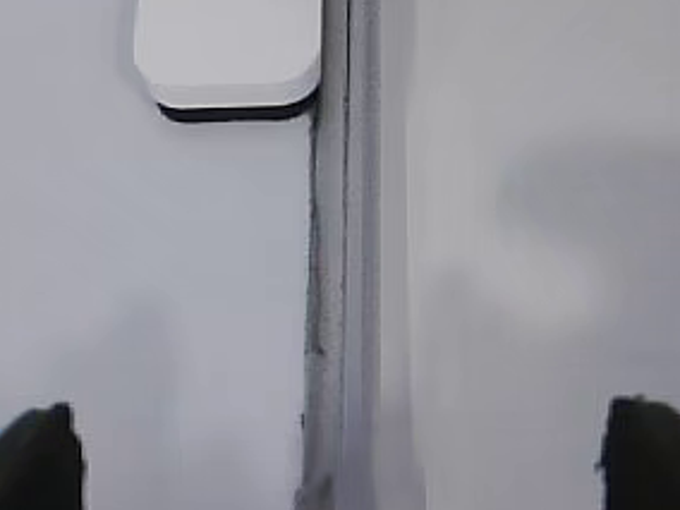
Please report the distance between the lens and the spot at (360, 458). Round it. Somewhere near 32 centimeters.
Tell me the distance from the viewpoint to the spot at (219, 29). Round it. I'd say 38 centimeters.
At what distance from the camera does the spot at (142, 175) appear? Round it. 39 centimeters, roughly.
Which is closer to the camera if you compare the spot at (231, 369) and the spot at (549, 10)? The spot at (231, 369), I think.
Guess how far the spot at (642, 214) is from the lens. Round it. 38 centimeters, roughly.
